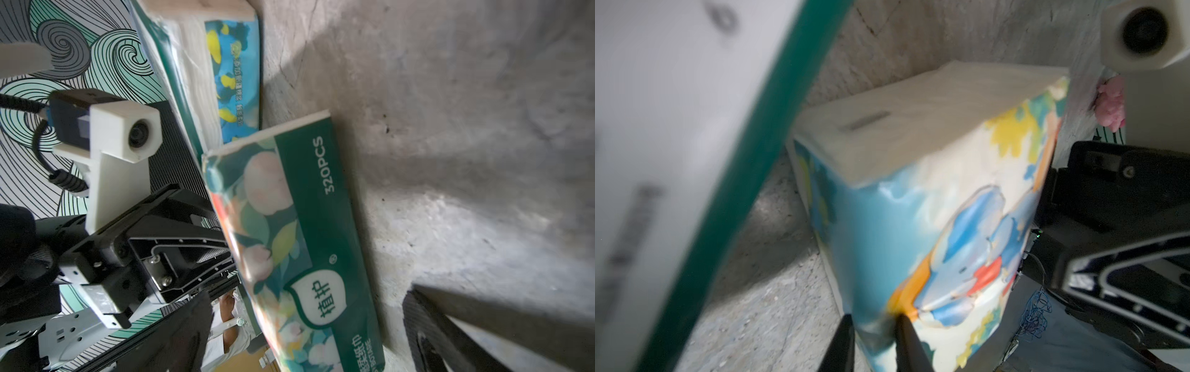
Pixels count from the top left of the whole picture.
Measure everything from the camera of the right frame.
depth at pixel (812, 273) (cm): 11.4
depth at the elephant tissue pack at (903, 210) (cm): 6.2
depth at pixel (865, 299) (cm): 7.6
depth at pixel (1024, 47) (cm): 17.9
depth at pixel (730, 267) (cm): 8.5
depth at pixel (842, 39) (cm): 8.6
